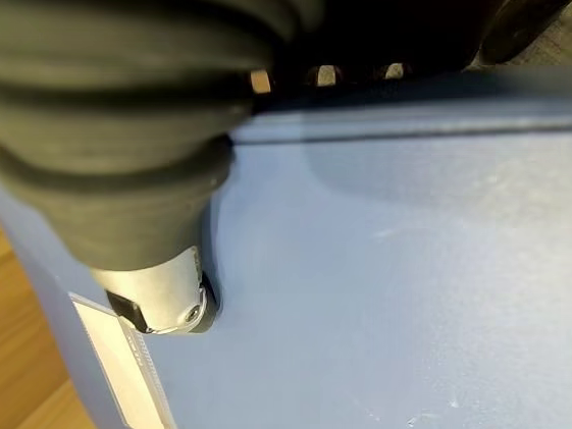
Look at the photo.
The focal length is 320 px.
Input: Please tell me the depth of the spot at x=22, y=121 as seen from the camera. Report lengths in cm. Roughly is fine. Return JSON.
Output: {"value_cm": 6}
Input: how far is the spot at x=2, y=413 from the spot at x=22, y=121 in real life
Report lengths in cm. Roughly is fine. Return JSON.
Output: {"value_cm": 42}
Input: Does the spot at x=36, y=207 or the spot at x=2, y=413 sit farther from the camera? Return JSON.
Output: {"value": "spot at x=2, y=413"}
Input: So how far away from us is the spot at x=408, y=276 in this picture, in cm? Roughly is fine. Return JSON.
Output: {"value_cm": 7}
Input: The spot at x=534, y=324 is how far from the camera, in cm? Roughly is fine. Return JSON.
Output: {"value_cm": 6}
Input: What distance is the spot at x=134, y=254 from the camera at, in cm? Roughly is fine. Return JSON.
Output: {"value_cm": 8}
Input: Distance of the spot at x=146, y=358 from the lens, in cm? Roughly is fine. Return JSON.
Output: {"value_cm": 13}
